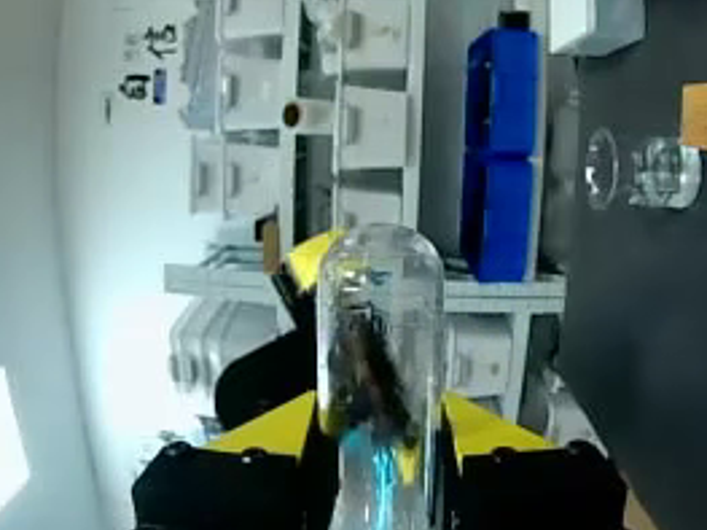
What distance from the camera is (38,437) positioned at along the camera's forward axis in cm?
242.4

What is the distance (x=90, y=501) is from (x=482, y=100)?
3009 mm

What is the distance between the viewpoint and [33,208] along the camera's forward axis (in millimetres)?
2343

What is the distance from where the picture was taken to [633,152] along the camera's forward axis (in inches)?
15.36

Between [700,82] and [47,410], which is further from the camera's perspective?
[47,410]

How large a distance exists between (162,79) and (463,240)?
151.0 cm

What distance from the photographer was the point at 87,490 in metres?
2.869

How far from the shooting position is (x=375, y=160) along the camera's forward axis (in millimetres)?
1790

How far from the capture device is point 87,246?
2587 mm

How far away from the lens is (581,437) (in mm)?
2074

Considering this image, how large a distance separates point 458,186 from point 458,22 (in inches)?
27.85

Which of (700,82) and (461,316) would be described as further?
(461,316)

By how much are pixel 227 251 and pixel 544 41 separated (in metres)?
1.536

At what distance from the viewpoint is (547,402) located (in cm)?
212.2

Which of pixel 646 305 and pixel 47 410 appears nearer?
pixel 646 305

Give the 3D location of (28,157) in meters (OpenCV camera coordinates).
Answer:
(-1.488, -0.443, 2.247)

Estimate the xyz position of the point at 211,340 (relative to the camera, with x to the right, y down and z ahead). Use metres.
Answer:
(-0.529, 0.287, 2.062)
